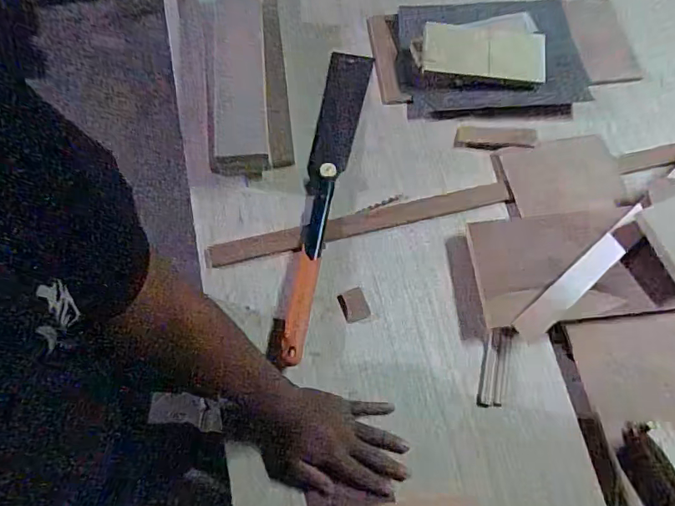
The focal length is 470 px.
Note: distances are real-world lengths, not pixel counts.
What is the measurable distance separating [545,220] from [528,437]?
0.308 metres

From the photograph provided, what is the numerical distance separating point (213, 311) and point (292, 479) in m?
0.254

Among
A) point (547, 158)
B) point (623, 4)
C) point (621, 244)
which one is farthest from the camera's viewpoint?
point (623, 4)

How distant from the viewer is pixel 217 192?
2.418 ft

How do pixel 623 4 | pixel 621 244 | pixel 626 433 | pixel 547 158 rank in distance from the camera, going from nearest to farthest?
1. pixel 626 433
2. pixel 621 244
3. pixel 547 158
4. pixel 623 4

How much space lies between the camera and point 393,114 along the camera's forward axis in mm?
798

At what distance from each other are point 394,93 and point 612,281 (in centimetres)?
45.0

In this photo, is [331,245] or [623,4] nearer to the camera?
[331,245]

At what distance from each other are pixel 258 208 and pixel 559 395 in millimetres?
511

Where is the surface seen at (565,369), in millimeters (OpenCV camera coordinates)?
(314, 161, 645)

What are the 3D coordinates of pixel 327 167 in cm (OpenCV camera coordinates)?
(-1.5, -13.3, 72.7)

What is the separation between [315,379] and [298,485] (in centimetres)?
13.3

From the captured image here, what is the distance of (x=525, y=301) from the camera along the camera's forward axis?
0.656 meters

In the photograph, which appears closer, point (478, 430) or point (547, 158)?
point (478, 430)

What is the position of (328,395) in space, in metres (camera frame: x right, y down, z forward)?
(-0.012, 0.192, 0.632)

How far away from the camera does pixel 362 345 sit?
2.160 ft

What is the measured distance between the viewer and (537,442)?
627 millimetres

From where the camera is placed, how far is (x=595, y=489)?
0.608 metres

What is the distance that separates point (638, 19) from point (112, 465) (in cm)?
127.6

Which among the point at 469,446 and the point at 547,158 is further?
the point at 547,158

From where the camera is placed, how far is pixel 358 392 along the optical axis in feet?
2.090

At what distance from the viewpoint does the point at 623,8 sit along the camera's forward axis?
1018mm

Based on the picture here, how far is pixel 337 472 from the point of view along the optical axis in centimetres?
58.2
